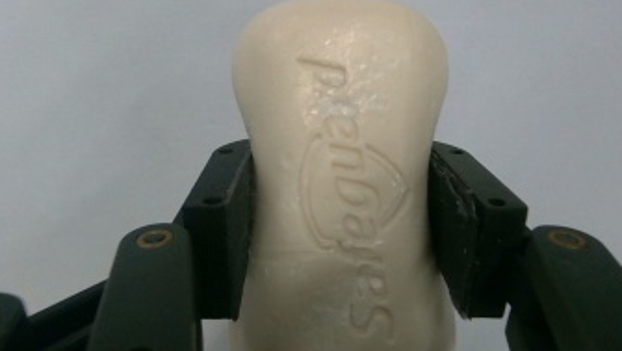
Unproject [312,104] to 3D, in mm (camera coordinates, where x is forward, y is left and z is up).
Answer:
(89, 0, 15)

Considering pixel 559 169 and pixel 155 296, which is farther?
pixel 559 169

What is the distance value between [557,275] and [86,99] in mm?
157

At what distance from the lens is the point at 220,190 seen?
0.268ft

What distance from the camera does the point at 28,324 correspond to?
0.06 metres

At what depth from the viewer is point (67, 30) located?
154 millimetres

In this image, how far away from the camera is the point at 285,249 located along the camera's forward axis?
3.47 inches

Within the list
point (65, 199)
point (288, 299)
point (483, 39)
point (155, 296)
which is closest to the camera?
point (155, 296)

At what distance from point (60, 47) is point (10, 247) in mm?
76

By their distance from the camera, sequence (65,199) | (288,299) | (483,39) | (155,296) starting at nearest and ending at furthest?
(155,296) < (288,299) < (65,199) < (483,39)

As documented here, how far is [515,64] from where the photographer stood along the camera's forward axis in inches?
6.55

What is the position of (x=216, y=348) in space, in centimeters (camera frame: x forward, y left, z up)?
(14.0, 3.3, -6.0)

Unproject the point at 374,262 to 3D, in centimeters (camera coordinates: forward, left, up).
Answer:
(8.5, -1.3, -1.9)

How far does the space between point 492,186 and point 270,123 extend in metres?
0.05

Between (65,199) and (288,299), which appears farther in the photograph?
(65,199)

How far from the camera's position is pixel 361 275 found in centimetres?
8.5

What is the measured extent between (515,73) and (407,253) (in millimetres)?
116

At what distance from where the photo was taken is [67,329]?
66 mm

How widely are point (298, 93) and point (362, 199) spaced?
27 mm

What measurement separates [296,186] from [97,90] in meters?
0.10

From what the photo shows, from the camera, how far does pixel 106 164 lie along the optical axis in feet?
0.48

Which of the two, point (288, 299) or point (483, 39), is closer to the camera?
point (288, 299)

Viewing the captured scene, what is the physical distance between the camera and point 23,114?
5.82 inches
